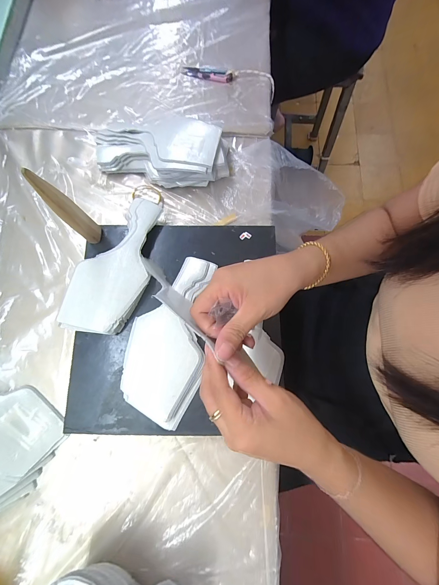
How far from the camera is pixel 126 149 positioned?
0.429 m

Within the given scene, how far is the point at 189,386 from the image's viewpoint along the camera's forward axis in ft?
1.112

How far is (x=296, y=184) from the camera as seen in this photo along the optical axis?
511 millimetres

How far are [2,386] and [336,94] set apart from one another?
143.4 centimetres

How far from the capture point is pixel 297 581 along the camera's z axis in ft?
2.964

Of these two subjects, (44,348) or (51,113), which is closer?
(44,348)

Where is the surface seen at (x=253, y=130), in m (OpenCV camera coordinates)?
(0.063, -0.301, 0.467)

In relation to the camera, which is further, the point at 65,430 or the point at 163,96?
the point at 163,96

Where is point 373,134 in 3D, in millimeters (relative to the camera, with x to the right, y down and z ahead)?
(798, -818, 1305)

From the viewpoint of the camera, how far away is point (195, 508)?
33.1 cm

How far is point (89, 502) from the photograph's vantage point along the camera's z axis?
338mm

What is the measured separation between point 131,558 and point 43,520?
0.413ft

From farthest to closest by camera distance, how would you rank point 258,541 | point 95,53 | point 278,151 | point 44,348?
1. point 95,53
2. point 278,151
3. point 44,348
4. point 258,541

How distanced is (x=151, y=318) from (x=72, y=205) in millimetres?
179

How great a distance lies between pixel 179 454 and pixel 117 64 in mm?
713

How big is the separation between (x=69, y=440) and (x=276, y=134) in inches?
48.54

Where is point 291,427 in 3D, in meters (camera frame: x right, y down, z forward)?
(0.057, 0.106, 0.197)

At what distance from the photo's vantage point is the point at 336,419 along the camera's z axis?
40.2cm

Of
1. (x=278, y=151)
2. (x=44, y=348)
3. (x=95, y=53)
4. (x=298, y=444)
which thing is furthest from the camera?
(x=95, y=53)

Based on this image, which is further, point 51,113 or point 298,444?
point 51,113

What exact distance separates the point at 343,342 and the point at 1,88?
0.778m

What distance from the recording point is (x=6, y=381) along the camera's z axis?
0.370 m

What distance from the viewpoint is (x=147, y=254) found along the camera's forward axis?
401mm
